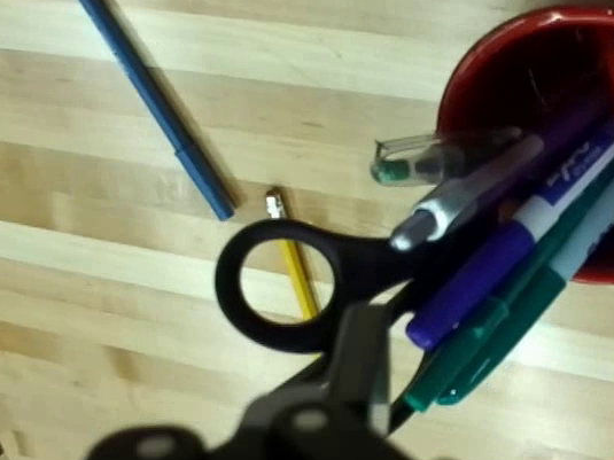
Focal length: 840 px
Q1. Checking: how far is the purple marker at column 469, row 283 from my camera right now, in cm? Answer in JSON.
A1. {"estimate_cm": 24.1}

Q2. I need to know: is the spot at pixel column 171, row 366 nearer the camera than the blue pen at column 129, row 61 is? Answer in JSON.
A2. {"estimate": false}

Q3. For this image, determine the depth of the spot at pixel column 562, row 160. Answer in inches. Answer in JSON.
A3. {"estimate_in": 10.1}

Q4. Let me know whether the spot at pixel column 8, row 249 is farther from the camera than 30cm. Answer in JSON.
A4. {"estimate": true}

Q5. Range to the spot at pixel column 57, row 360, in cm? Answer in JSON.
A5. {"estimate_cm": 55.9}

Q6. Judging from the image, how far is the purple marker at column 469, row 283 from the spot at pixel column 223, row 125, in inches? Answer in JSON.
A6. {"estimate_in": 7.5}

